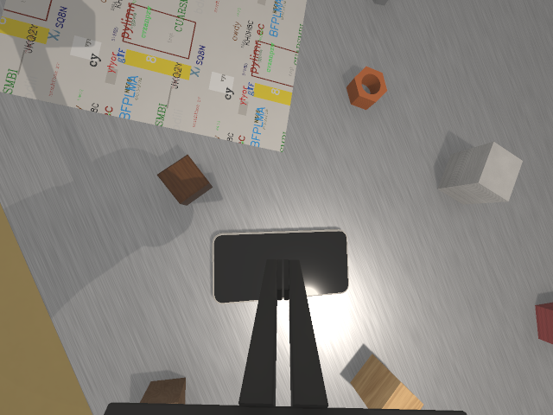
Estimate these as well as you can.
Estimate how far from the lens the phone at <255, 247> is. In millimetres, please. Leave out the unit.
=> 245
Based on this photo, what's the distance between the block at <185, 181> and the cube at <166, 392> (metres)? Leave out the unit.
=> 0.202
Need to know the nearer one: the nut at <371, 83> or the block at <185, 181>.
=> block
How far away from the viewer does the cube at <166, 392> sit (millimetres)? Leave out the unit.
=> 213
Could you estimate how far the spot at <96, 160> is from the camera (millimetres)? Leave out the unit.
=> 228
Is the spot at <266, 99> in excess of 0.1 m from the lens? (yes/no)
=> yes
